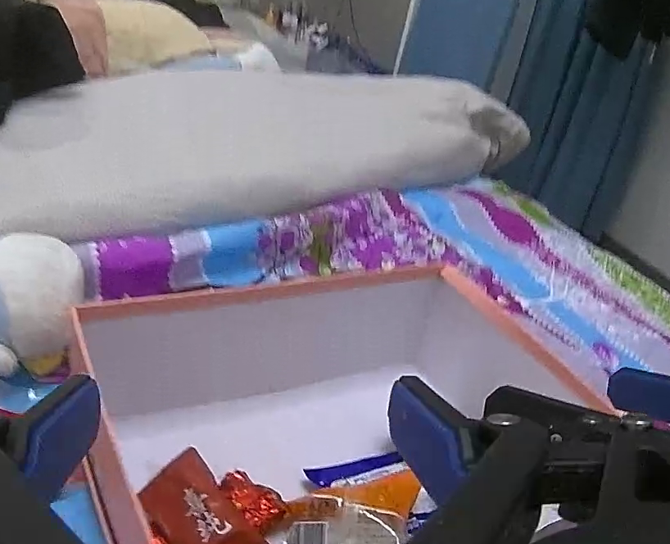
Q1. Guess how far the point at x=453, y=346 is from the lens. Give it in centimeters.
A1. 56.1 centimeters

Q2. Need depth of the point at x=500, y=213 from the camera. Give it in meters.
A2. 0.997 meters

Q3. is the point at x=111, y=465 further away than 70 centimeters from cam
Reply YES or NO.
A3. NO

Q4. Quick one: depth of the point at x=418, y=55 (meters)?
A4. 1.958 meters

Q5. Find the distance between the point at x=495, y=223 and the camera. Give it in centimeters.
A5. 96.3 centimeters

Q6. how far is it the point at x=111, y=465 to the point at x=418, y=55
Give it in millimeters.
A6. 1890 millimeters

